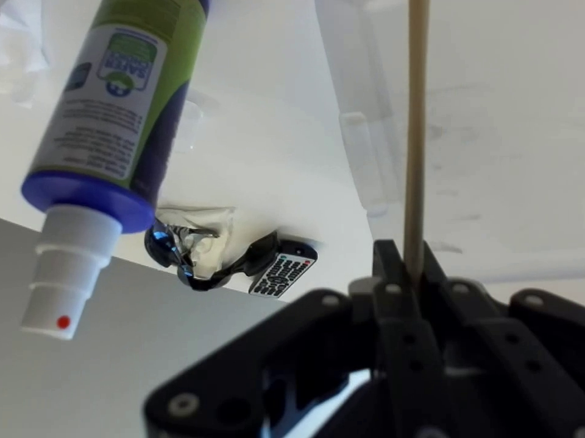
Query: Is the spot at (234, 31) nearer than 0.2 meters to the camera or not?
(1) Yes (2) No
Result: (2) No
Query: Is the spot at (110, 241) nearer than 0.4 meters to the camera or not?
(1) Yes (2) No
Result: (1) Yes
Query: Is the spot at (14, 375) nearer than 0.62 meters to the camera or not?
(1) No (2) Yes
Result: (1) No
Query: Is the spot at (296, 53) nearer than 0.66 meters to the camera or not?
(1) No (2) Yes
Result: (2) Yes
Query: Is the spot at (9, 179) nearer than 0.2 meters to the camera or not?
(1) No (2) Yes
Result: (1) No
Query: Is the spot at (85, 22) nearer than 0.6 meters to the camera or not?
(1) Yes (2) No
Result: (1) Yes
